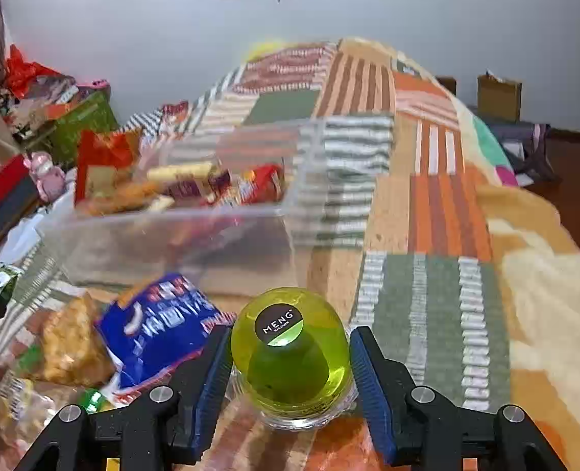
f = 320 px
Q: Work out how far the surface at (488, 120) is from the surface at (157, 112).
A: Around 53.5 inches.
Q: distance camera the surface at (124, 196)
A: Around 10.4 inches.
Q: The surface at (488, 120) — depth?
A: Around 44.7 inches.
